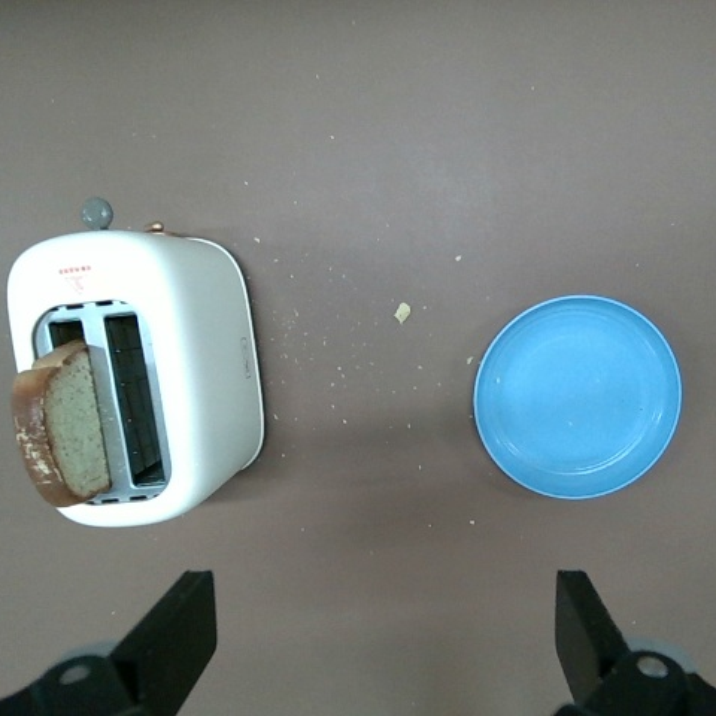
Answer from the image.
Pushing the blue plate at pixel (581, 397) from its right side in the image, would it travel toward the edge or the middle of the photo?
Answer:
the middle
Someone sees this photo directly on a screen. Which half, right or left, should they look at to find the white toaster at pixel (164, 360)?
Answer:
left
